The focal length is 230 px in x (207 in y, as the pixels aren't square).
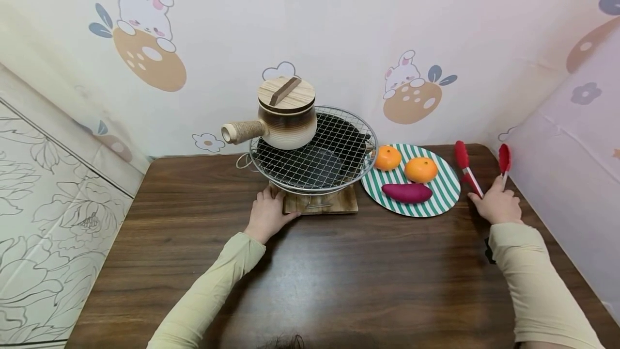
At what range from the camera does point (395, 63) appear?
469mm

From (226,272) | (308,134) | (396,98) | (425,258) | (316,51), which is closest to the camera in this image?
(226,272)

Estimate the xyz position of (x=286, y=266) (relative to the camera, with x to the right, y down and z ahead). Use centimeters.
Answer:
(-3.3, 21.8, 48.4)

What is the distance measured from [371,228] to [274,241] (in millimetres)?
228

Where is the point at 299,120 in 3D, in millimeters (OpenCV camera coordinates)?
(-5, -109, 405)

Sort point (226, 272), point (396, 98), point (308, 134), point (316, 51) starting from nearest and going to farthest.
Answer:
point (226, 272) → point (308, 134) → point (396, 98) → point (316, 51)

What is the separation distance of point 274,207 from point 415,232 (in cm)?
32.9

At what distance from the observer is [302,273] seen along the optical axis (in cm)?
47.5

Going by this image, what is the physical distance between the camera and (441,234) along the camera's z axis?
1.679 feet

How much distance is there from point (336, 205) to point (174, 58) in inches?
18.21

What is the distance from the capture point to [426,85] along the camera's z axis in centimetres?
50.5

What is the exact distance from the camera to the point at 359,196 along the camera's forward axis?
1.893 ft

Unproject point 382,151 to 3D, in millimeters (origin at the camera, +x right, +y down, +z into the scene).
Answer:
(208, -67, 586)

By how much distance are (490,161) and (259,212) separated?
0.665 metres

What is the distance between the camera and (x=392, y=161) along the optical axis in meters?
0.599

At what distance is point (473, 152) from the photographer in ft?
2.268

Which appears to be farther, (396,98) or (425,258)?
(396,98)

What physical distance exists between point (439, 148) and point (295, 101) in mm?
505

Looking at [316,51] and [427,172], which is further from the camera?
[316,51]

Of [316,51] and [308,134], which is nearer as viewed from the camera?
[308,134]

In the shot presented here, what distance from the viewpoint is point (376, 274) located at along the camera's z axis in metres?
0.465

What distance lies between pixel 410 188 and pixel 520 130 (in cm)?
33.2

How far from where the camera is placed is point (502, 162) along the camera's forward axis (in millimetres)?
584
